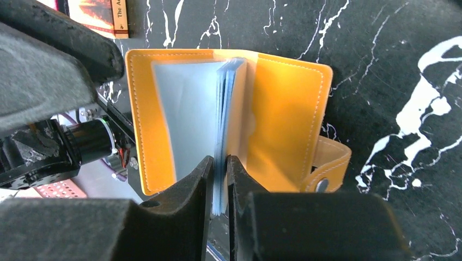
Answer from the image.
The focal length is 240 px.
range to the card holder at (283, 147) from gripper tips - 1.6in
